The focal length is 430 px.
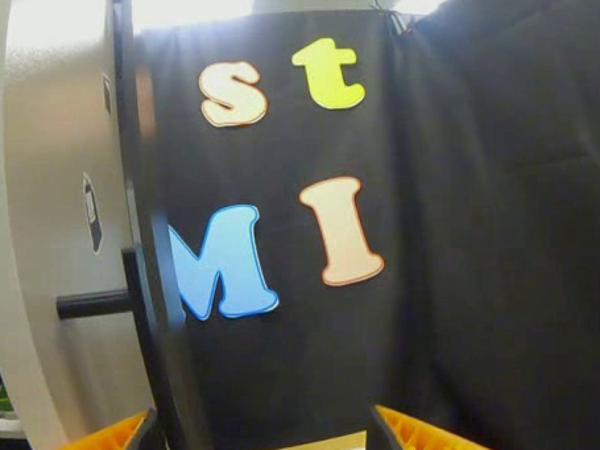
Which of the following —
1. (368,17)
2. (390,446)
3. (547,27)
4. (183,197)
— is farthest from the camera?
(368,17)

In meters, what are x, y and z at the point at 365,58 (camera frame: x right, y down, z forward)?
(0.234, -0.638, 1.329)

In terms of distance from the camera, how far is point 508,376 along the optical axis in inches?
34.50

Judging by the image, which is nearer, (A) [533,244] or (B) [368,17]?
(A) [533,244]

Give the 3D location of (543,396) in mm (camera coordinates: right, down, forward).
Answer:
(570, 440, 780)

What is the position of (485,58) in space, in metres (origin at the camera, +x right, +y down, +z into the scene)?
(0.497, -0.490, 0.958)

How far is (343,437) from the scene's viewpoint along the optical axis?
81.1cm

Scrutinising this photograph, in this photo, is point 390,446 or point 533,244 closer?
point 390,446

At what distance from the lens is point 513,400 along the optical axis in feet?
2.791

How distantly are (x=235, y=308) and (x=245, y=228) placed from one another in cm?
22.5

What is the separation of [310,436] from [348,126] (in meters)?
0.988

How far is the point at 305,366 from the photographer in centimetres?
100.0

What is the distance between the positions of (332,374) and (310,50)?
1.131 m

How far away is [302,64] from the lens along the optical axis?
1.291 m

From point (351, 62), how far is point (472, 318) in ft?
3.196

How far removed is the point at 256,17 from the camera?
1.342 m

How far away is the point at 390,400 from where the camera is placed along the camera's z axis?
1022 mm

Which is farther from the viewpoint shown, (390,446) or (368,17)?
(368,17)

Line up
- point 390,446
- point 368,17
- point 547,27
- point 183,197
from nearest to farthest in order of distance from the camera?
1. point 390,446
2. point 547,27
3. point 183,197
4. point 368,17

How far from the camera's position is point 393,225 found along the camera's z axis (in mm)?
1146

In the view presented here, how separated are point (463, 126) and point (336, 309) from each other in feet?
2.111

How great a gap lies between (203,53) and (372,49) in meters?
0.578

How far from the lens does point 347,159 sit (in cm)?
119.0
